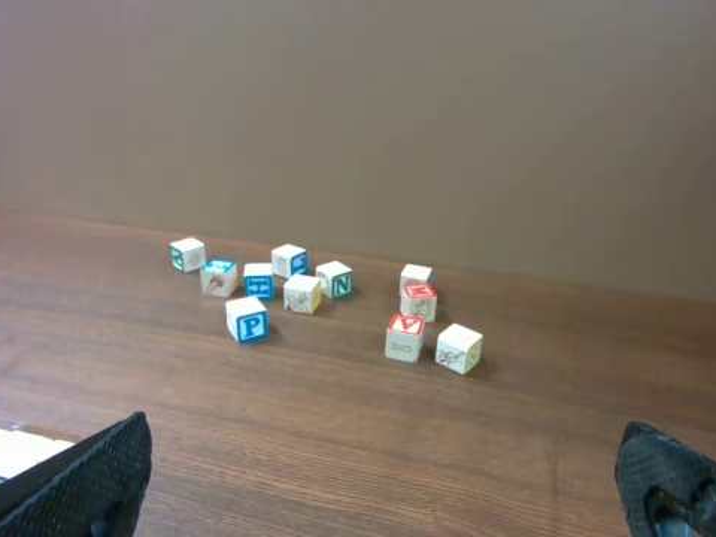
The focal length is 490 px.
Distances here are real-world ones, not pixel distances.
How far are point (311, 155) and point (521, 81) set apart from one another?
0.263m

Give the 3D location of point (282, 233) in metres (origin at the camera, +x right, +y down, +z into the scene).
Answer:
(-0.102, -0.048, 0.670)

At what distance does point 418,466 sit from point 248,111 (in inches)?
18.45

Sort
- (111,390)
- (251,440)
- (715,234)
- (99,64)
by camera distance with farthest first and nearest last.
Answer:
(99,64) → (715,234) → (111,390) → (251,440)

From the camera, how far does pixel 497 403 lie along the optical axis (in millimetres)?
387

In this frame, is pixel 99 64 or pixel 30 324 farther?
pixel 99 64

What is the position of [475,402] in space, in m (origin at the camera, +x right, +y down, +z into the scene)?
(0.095, 0.108, 0.388)

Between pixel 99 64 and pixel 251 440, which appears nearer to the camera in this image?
pixel 251 440

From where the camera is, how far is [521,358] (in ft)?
1.455

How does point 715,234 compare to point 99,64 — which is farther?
point 99,64

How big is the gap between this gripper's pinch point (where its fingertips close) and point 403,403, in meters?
0.303

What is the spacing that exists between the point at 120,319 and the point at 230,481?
0.248 m

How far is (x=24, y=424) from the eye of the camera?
0.358 meters

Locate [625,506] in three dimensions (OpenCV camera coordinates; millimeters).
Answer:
(52, 46, 90)

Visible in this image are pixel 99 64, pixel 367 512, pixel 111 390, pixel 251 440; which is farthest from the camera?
pixel 99 64

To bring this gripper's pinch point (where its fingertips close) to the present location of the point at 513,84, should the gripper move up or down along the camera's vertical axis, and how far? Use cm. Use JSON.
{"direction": "up", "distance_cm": 23.6}

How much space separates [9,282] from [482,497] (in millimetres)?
543

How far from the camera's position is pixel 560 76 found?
50.2cm

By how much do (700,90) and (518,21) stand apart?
0.200 metres

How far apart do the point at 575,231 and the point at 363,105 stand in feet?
0.967

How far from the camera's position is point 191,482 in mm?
314

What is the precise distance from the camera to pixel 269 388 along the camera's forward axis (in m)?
0.399

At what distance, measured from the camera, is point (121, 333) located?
46.8 cm

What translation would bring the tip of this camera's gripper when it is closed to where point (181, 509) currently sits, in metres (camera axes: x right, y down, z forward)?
(-0.111, 0.110, 0.201)

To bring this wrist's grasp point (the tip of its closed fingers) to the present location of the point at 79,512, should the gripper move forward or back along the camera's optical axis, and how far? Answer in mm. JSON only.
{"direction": "back", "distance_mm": 18}

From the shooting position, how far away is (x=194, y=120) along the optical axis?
2.076 feet

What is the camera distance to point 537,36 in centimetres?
49.2
